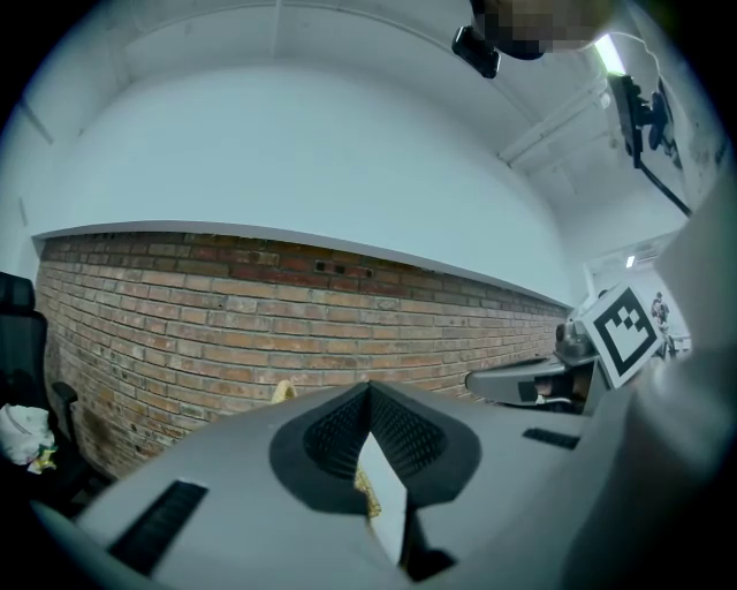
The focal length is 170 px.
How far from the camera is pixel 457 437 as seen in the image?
4.7 cm

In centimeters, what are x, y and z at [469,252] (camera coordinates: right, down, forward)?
(47.2, -20.3, 72.9)

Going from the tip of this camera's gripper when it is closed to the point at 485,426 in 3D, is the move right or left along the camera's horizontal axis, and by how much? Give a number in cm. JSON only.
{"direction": "right", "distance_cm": 3.6}

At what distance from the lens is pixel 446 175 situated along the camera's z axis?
77.2 centimetres

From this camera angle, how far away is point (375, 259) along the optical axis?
719mm

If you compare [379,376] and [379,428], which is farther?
[379,376]

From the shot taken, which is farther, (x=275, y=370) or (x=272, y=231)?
(x=275, y=370)

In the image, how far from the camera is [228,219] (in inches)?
16.33

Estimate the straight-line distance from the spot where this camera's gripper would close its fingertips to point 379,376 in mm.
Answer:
602

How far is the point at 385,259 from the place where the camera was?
73.4 centimetres

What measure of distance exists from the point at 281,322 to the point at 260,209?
374 mm

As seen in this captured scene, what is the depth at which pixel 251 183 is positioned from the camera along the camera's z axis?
44.8cm

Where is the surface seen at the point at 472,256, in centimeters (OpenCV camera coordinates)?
(49.4, -18.9, 73.6)

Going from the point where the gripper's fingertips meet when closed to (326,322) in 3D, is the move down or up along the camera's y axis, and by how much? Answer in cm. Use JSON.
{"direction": "down", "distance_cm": 3.9}

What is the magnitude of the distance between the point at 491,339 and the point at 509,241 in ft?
2.077

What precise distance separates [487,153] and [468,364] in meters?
1.713

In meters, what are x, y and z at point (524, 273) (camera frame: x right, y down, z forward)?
(1.048, -0.154, 0.927)

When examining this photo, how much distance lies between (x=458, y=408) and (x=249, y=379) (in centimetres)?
65.7

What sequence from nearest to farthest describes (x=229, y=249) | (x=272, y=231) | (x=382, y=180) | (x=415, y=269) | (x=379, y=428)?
1. (x=379, y=428)
2. (x=272, y=231)
3. (x=229, y=249)
4. (x=382, y=180)
5. (x=415, y=269)

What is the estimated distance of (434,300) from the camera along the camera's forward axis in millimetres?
797

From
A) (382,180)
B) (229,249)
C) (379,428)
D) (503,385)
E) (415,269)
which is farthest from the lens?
(415,269)

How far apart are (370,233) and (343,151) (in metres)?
0.387

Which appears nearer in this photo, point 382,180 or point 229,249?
point 229,249

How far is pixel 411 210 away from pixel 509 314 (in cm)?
102.0

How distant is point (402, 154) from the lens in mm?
684

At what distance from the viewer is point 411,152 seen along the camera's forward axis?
71.1 cm

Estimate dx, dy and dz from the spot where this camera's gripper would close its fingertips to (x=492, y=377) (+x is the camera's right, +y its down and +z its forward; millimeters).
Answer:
(110, 23, 26)
